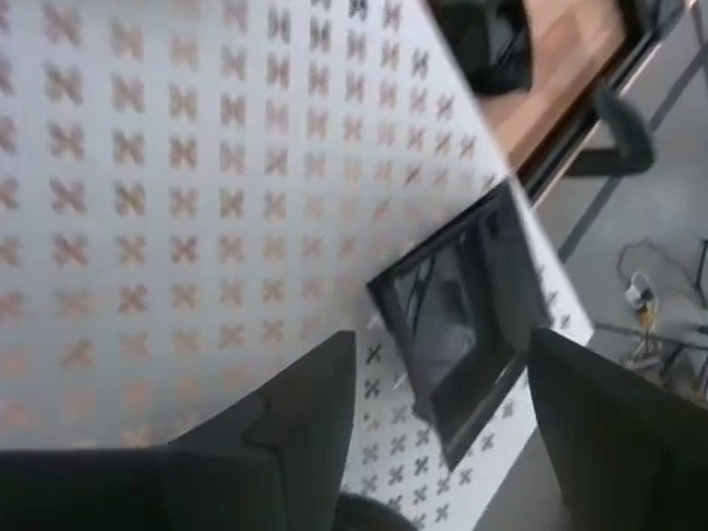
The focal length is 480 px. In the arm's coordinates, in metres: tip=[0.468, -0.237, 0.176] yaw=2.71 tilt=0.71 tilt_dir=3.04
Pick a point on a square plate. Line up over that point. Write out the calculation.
Square plate: at (448, 318)
Where the gripper would land: (372, 323)
Error right in the image ≈ 0.021 m
Error up in the image ≈ 0.000 m
Image right, in the arm's axes = (cos(yaw), sin(yaw)) = (cos(2.71), sin(2.71)) = (-0.908, 0.418)
Image up, in the arm's axes = (-sin(yaw), cos(yaw)) = (-0.418, -0.908)
Move = error right * image right + error up * image up = 0.021 * (-0.908, 0.418) + 0.000 * (-0.418, -0.908) = (-0.019, 0.009) m
Goal = tip + move = (0.468, -0.237) + (-0.019, 0.009) = (0.449, -0.228) m
Distance to move = sqrt((-0.019)^2 + 0.009^2) = 0.021 m
Lined up to begin with (within 0.02 m)? 0.021 >= 0.02, so no
